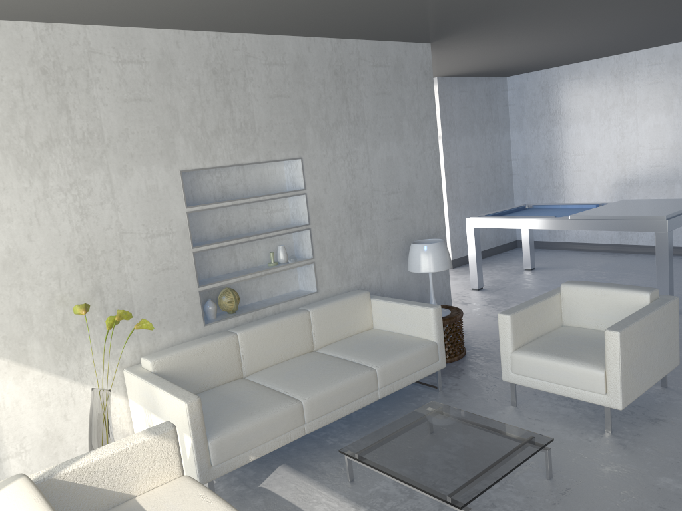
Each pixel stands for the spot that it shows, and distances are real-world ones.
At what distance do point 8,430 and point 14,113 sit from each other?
163cm

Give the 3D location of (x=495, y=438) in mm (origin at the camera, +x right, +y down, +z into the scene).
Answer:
(769, 911, 2933)

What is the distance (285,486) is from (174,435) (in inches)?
31.4

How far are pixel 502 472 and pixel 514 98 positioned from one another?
22.6 ft

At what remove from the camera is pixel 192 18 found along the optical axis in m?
3.32

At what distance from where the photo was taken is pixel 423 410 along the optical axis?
132 inches

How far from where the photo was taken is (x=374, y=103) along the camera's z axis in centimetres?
460

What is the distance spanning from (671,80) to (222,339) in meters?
6.21

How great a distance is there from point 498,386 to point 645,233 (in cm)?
458

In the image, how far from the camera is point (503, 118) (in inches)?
334

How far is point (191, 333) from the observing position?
3694mm

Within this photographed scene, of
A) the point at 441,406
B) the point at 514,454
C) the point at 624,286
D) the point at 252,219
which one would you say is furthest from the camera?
the point at 252,219

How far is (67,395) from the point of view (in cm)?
323

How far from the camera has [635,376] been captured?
323cm

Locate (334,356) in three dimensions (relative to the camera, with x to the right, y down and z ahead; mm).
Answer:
(-42, 665, 3894)

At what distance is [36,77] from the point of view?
9.99 feet

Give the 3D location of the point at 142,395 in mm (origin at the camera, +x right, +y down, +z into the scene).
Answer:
(-1085, 765, 3223)

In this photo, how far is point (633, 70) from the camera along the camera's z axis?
7.19 meters

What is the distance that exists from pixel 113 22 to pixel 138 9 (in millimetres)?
285

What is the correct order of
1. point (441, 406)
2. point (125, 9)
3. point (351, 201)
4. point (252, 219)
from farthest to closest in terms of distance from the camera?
point (351, 201)
point (252, 219)
point (441, 406)
point (125, 9)

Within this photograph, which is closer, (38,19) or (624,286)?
(38,19)

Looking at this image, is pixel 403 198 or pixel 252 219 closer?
pixel 252 219

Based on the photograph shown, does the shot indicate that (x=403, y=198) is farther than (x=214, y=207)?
Yes
